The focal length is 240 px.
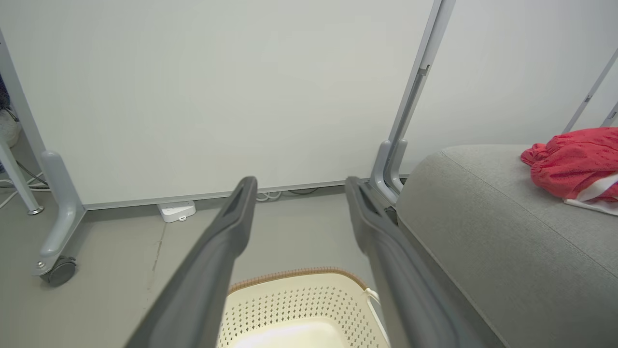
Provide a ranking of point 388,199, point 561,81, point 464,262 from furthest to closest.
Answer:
point 561,81 > point 388,199 > point 464,262

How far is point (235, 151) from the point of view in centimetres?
68.2

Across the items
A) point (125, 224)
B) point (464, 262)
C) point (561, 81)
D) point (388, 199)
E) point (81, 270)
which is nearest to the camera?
point (464, 262)

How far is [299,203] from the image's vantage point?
86.6 centimetres

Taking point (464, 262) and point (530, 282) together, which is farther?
point (464, 262)

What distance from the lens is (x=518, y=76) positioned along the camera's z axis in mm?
887

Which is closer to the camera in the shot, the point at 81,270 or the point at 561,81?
the point at 81,270

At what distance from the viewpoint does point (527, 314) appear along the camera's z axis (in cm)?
36.8

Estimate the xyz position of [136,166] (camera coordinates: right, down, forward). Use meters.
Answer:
(-0.449, 0.000, 0.613)

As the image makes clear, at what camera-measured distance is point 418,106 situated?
81.8cm

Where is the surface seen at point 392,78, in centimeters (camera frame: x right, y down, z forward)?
(25.9, -26.8, 72.0)

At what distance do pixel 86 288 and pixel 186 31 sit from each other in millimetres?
618

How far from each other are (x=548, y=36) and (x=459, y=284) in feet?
3.24

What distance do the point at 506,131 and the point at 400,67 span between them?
730 millimetres

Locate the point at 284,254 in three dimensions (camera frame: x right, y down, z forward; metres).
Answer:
(-0.066, 0.251, 0.665)

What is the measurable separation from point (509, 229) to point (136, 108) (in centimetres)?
81.1

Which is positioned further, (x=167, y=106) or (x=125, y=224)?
(x=125, y=224)

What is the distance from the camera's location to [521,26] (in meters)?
0.77

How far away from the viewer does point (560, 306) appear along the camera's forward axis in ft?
1.07

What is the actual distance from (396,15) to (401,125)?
35.3 centimetres

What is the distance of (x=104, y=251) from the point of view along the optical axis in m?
0.60

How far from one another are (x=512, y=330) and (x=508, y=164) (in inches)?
12.87

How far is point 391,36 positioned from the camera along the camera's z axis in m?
0.65
